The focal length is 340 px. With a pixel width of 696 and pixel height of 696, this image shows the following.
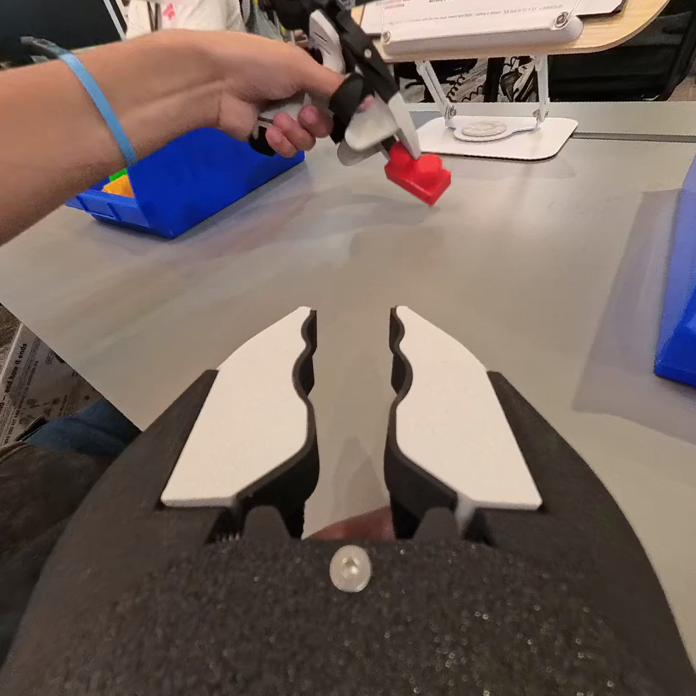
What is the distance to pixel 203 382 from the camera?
0.090 metres

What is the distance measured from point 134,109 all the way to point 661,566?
40.5 centimetres

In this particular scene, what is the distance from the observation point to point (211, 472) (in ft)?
0.223

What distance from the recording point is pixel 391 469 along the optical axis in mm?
75

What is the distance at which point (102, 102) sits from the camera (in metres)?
0.236

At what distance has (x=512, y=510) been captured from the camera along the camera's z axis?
0.202ft

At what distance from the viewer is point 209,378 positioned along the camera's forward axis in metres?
0.091

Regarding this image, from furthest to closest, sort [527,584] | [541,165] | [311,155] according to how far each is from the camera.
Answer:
[311,155]
[541,165]
[527,584]

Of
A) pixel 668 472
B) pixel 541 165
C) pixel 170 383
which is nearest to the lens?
pixel 668 472

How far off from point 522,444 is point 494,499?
0.016 metres

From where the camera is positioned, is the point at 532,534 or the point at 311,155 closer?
the point at 532,534

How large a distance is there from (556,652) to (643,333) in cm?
23.3

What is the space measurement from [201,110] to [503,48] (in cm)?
31.2

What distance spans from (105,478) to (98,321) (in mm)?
300

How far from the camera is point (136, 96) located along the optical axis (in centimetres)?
24.8

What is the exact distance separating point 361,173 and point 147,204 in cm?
26.9

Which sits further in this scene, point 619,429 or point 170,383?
point 170,383

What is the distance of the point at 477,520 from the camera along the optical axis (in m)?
0.063

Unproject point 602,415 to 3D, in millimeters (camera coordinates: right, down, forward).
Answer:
(134, 35, 176)

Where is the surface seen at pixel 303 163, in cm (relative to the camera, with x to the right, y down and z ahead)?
(-6.9, -29.2, 52.1)

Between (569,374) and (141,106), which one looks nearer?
(569,374)

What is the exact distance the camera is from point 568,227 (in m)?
0.297

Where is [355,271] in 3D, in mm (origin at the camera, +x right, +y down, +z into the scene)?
(7, -69, 300)
